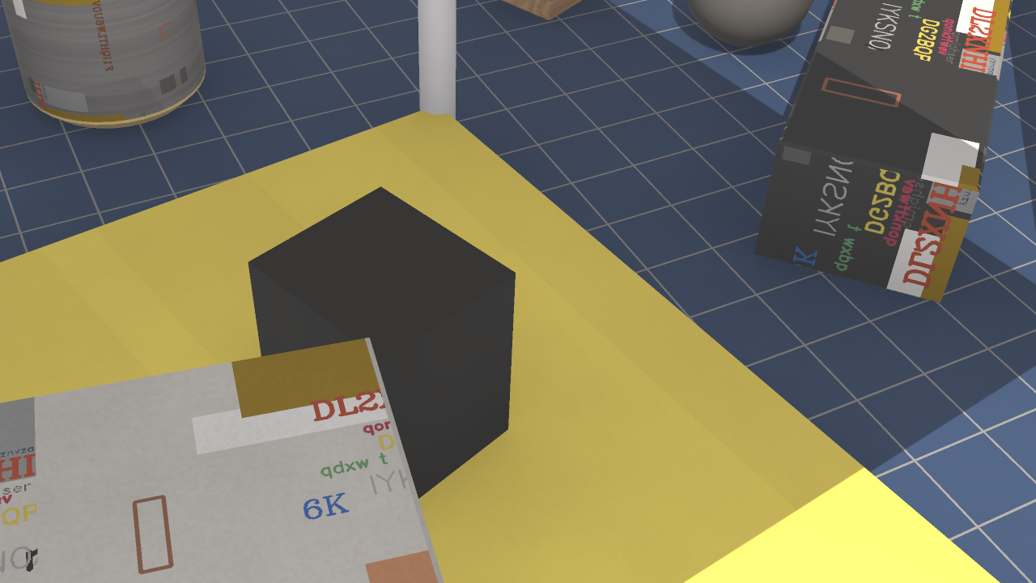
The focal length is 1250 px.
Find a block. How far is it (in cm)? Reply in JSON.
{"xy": [408, 317], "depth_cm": 22.8}
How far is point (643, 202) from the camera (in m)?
0.350
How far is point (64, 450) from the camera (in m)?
0.159
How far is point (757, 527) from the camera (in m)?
0.251
